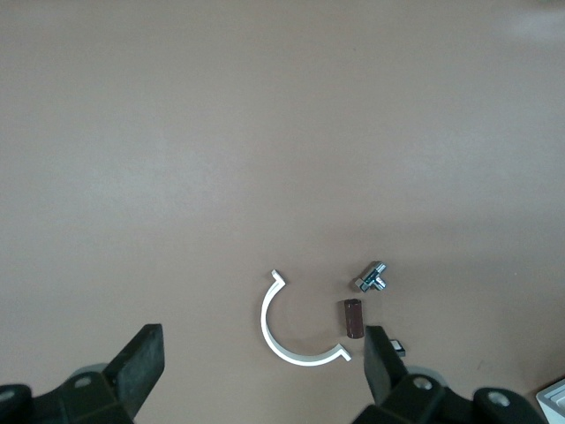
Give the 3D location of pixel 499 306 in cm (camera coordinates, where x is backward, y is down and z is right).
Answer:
(-61.0, 16.2, 38.5)

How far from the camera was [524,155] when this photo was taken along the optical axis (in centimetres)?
60.1

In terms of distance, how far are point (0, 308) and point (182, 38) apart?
1.808 ft

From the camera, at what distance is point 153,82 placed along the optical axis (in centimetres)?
57.2

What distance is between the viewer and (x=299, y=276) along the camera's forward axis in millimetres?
594

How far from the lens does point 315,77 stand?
1.908ft

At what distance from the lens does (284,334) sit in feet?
1.957

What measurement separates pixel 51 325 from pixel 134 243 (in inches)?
7.92

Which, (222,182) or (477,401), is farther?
(222,182)

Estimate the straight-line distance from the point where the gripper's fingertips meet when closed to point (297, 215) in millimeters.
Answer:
431

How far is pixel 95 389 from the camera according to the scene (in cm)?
10.1

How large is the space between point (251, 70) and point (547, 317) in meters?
0.686

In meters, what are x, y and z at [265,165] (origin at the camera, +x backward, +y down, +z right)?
(-0.584, -0.085, -0.034)

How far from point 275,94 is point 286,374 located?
484 millimetres

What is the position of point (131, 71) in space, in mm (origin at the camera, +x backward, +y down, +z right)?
(-569, -241, -259)

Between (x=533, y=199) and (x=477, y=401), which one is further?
(x=533, y=199)

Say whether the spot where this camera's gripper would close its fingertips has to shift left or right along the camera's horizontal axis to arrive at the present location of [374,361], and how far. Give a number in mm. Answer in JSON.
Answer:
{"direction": "right", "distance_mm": 46}

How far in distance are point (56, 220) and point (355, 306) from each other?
0.525 m

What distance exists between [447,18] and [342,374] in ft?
2.129

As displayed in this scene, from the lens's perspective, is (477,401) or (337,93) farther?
(337,93)

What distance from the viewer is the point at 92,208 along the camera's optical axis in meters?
0.576

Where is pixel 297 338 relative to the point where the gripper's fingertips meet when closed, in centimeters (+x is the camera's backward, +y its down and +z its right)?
(-43.4, 15.3, 3.1)

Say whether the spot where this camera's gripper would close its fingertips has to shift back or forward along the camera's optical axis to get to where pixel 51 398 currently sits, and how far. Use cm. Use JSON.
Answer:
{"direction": "back", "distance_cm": 6.0}

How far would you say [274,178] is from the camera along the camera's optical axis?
1.921ft

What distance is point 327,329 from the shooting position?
1.966ft
